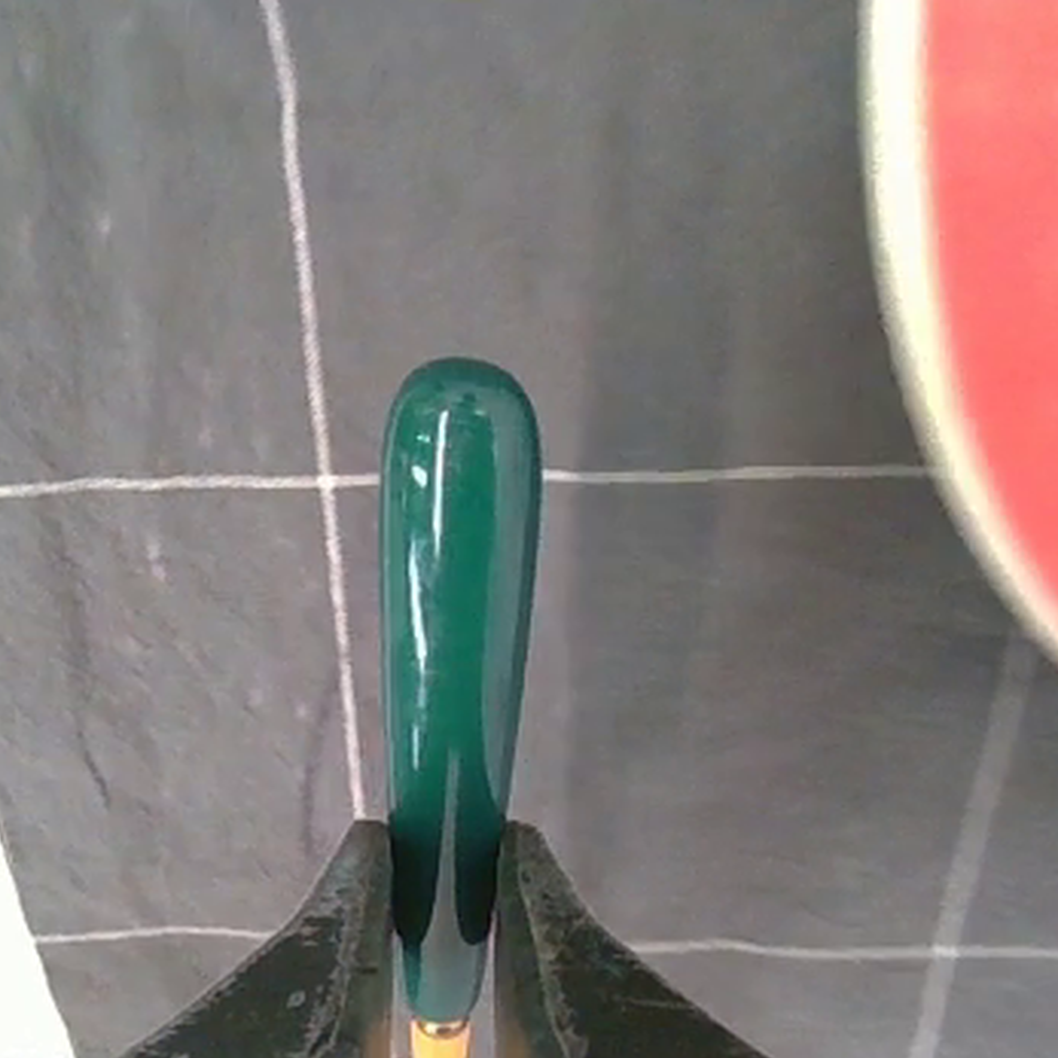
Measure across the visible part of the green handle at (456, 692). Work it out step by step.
Physical span ≈ 1.4 cm
Edges: (385, 692), (519, 692)
Span in pixels = 519 - 385 = 134 px
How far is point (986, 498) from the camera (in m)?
0.128
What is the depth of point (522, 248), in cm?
14.4
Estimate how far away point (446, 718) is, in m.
0.125
